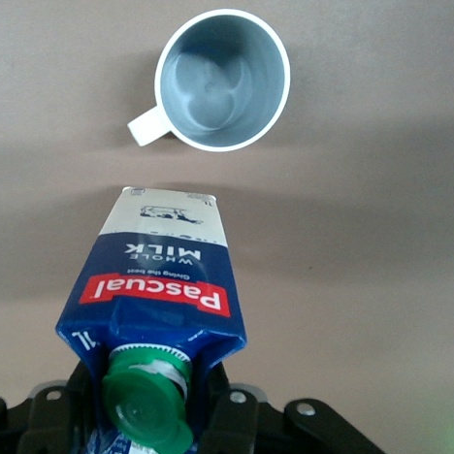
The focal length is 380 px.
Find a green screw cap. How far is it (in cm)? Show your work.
Pixel: (144, 411)
Edges: (144, 346), (149, 448)
Span in pixels = √((149 − 144)² + (448 − 346)²) = 102 px
Actual span ≈ 3.4 cm
Depth = focal length × actual span / span in pixels = 380 × 3.4 / 102 = 12.7 cm
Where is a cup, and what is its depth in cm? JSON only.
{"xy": [222, 81], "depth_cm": 31.6}
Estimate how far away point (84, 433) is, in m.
0.127
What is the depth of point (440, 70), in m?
0.316
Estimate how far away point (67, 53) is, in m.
0.311
